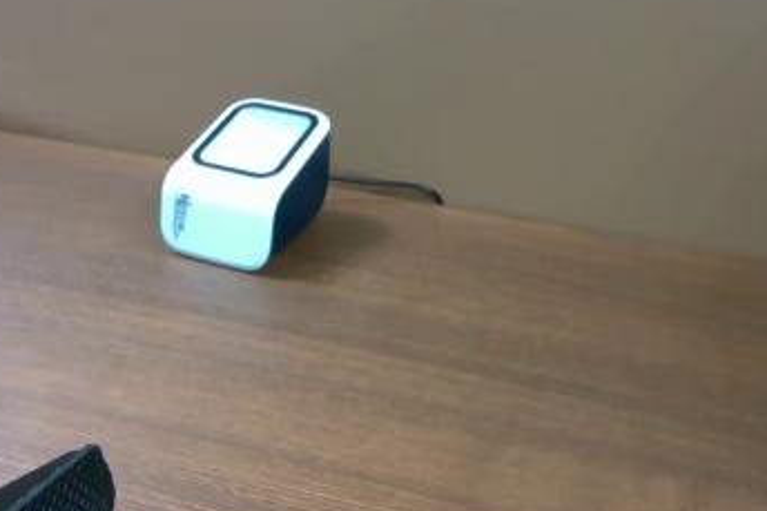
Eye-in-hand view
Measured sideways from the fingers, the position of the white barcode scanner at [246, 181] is 149mm left.
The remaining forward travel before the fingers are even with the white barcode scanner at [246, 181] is 390mm.
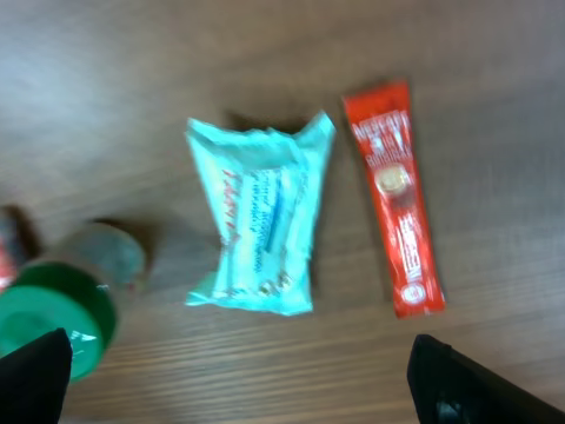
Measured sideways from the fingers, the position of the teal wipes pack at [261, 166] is 11mm right.
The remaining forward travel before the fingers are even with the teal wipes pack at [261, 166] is 124mm.
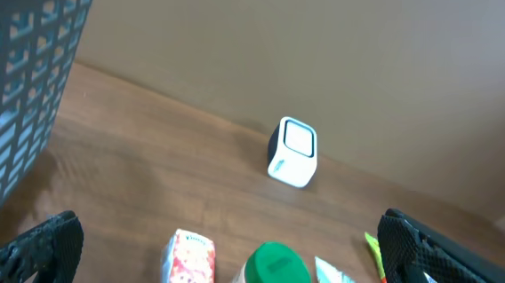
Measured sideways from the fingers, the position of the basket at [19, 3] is 116mm left.
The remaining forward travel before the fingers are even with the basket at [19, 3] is 99mm.
